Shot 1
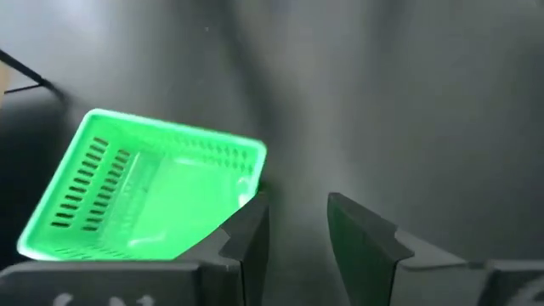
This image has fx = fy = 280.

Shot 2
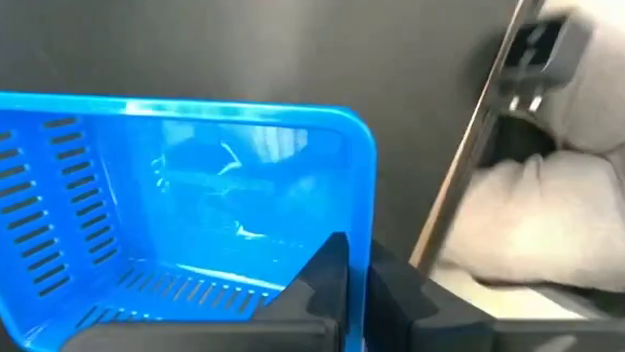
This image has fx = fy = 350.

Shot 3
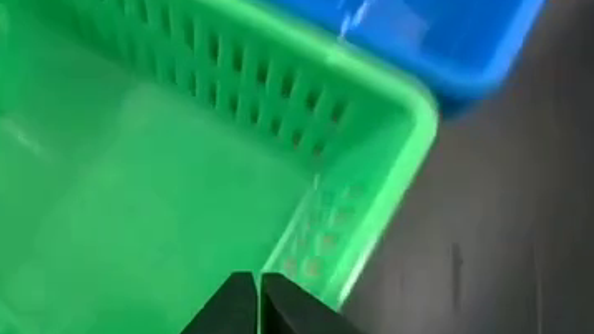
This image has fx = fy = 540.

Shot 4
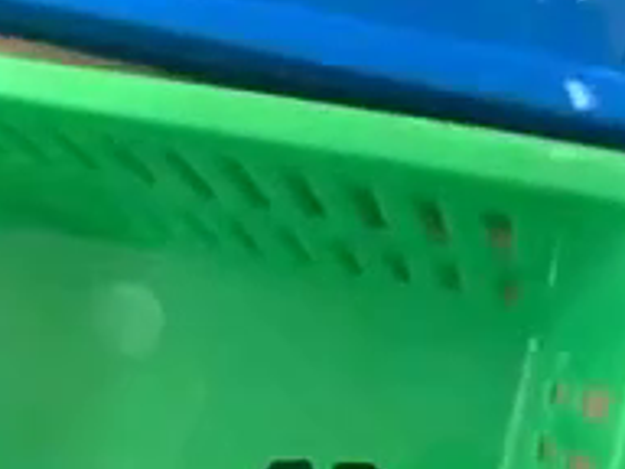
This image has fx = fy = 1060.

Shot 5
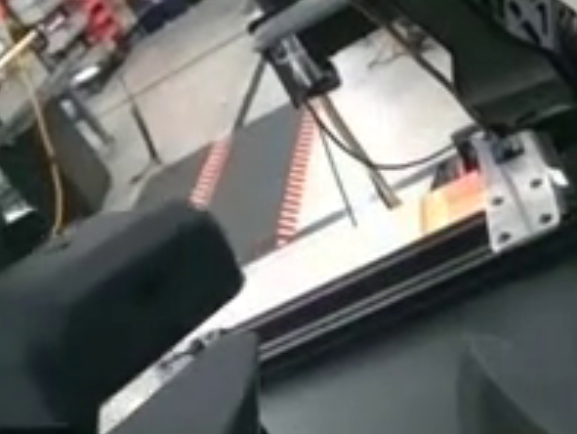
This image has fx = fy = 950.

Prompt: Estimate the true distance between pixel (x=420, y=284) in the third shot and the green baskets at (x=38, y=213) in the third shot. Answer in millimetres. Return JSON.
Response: {"answer_mm": 164}

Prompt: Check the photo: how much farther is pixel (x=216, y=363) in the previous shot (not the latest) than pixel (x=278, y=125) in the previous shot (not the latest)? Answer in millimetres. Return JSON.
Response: {"answer_mm": 88}

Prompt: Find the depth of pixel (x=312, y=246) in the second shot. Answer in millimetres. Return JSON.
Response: {"answer_mm": 168}

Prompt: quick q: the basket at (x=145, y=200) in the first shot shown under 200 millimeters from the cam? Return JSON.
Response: {"answer": false}

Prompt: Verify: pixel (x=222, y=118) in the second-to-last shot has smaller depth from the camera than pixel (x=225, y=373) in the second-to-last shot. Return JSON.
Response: {"answer": true}

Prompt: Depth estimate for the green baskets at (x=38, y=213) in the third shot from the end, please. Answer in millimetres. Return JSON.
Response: {"answer_mm": 215}

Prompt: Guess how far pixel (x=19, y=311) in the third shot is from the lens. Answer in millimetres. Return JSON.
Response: {"answer_mm": 204}

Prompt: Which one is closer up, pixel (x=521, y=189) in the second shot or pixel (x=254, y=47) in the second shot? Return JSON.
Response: {"answer": "pixel (x=254, y=47) in the second shot"}

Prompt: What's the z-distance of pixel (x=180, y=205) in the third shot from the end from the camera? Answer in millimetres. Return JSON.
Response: {"answer_mm": 219}

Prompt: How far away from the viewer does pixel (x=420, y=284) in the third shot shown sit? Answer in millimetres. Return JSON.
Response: {"answer_mm": 233}

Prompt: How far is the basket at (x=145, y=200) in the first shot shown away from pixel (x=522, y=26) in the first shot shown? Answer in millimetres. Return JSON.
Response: {"answer_mm": 383}

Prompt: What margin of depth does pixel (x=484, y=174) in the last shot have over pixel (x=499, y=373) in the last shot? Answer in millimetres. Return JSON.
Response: {"answer_mm": 586}

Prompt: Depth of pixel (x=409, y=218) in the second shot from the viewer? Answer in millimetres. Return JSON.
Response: {"answer_mm": 300}

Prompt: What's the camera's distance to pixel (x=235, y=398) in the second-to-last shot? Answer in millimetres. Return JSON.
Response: {"answer_mm": 196}

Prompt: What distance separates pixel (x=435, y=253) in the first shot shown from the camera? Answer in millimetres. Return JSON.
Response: {"answer_mm": 60}

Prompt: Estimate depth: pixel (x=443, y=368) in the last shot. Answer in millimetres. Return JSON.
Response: {"answer_mm": 595}

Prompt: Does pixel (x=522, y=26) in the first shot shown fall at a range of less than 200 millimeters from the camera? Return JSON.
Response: {"answer": false}

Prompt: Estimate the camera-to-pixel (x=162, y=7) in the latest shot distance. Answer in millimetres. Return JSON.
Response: {"answer_mm": 4695}

